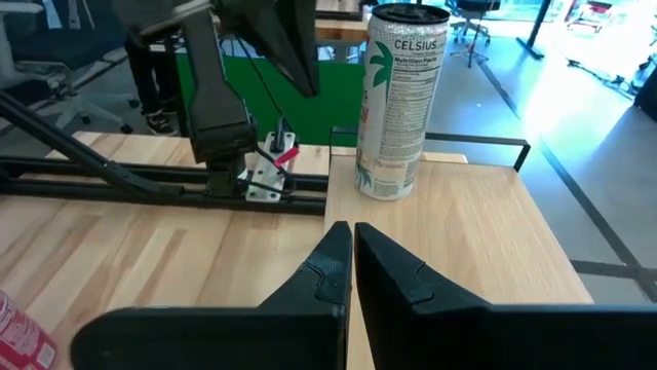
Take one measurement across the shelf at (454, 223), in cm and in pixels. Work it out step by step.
Real size ≈ 20.2 cm
Edge pixels: (329, 193), (563, 250)
Size in pixels = √((563 - 329)² + (250 - 193)²) = 241 px
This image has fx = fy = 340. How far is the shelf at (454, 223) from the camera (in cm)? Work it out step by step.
Depth = focal length × real size / size in pixels = 340 × 20.2 / 241 = 28.5 cm
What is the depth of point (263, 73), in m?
1.356
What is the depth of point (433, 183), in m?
0.333
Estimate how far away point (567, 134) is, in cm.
240.5
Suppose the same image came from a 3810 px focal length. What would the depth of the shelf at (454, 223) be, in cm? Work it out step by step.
Depth = focal length × real size / size in pixels = 3810 × 20.2 / 241 = 319.3 cm
